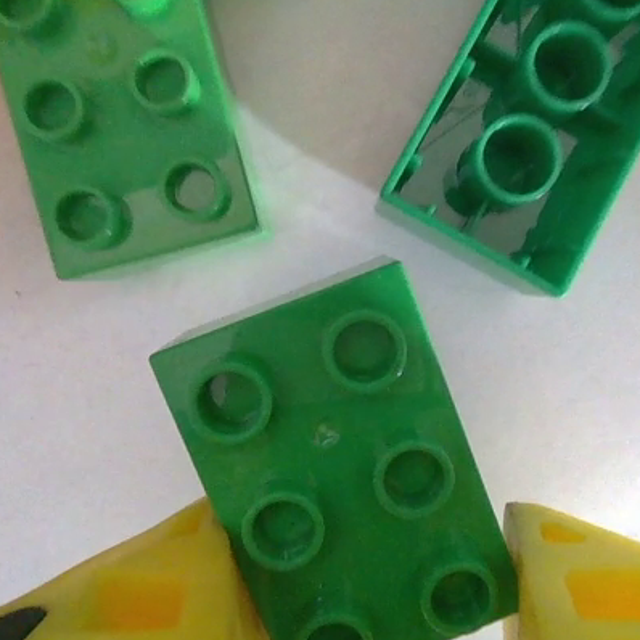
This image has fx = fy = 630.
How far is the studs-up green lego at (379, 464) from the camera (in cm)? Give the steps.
True size ≈ 3.1 cm
Edge pixels: (225, 527), (464, 431)
Size in the image = √((464 − 225)² + (527 − 431)²) = 258 px
Depth = focal length × true size / size in the image = 630 × 3.1 / 258 = 7.6 cm
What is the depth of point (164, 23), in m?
0.091
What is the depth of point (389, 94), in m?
0.114
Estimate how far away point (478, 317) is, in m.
0.117
